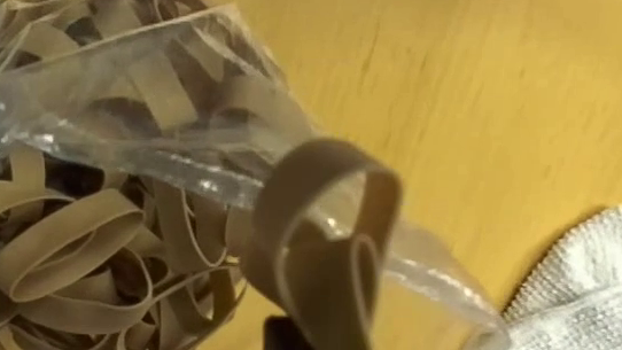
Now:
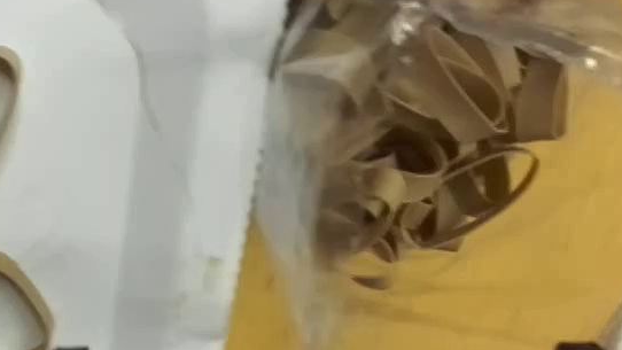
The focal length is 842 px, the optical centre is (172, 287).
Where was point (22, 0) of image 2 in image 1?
out of view
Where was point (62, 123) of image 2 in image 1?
out of view
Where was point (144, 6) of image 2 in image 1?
out of view
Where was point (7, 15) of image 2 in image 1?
out of view
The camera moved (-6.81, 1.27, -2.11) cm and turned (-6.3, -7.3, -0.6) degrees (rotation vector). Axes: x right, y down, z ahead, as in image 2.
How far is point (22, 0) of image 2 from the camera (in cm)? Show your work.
Same point in image 1: out of view, so can't triangulate
Estimated depth: about 25.5 cm
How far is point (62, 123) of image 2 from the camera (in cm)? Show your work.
Same point in image 1: out of view, so can't triangulate
Estimated depth: about 27.5 cm
